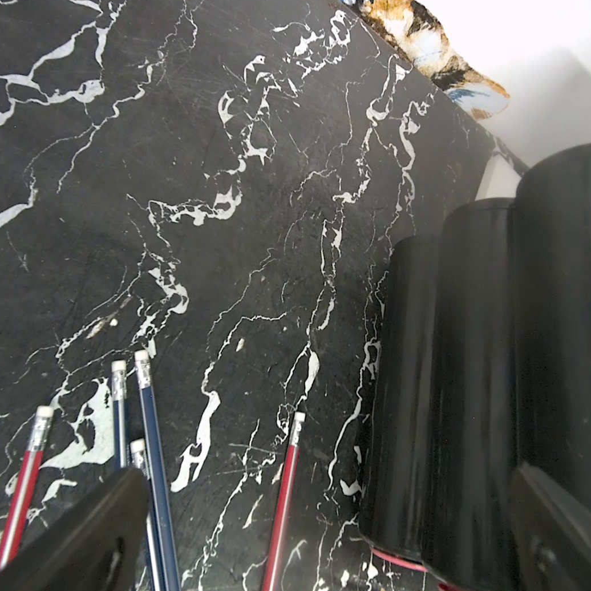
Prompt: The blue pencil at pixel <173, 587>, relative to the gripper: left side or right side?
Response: My answer: left.

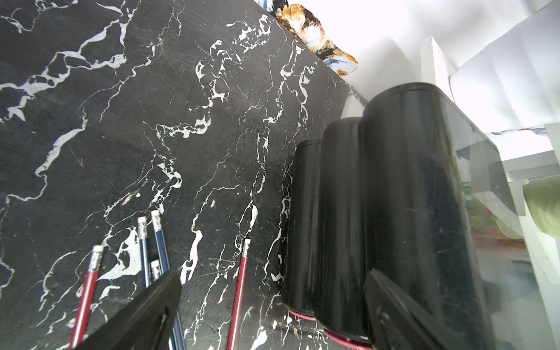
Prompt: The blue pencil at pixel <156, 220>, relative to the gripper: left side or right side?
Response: My answer: left.

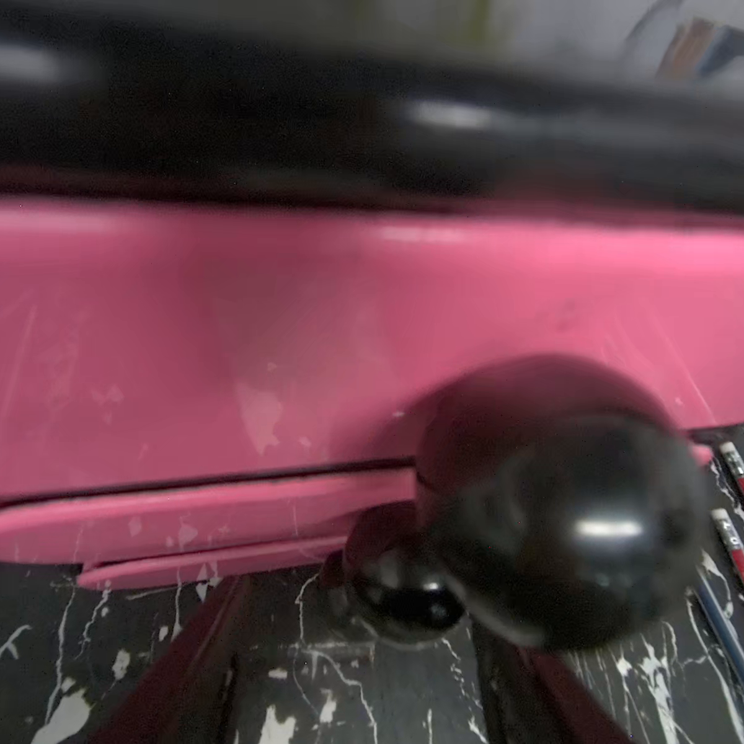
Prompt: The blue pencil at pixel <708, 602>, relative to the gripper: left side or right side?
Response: My answer: right.

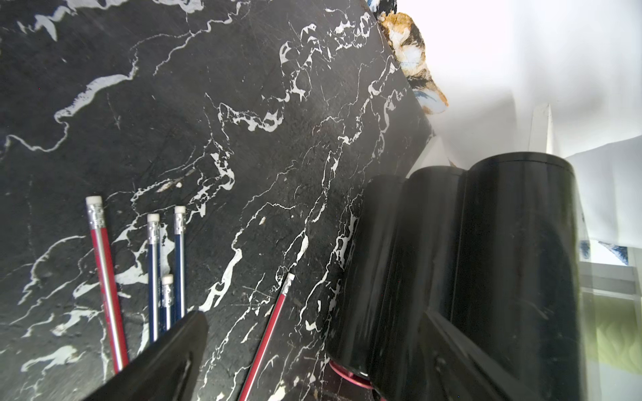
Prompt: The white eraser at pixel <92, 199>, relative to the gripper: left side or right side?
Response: My answer: left.

